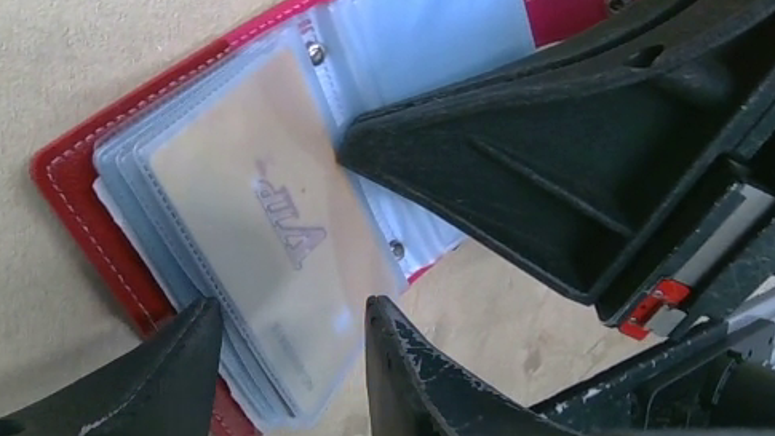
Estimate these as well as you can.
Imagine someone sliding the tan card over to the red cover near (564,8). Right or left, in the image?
right
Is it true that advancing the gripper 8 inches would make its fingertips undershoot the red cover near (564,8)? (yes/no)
no
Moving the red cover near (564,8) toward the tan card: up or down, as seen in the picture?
down
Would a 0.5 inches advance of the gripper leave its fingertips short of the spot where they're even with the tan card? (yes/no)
yes
